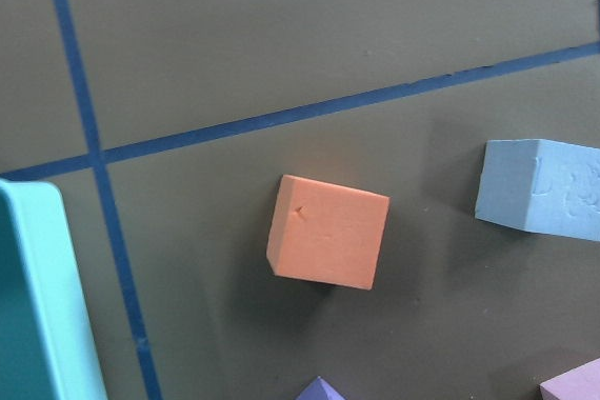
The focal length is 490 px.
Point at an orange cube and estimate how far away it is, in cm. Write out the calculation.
Pixel: (325, 235)
Endpoints: (317, 280), (336, 186)
Span in the image = sqrt((336 - 317)^2 + (280 - 186)^2) = 96 px
Real span ≈ 6.0 cm
Distance = focal length * real span / span in the image = 490 * 6.0 / 96 = 30.6 cm
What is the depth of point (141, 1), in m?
0.343
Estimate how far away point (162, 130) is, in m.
0.348
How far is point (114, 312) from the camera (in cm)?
34.8
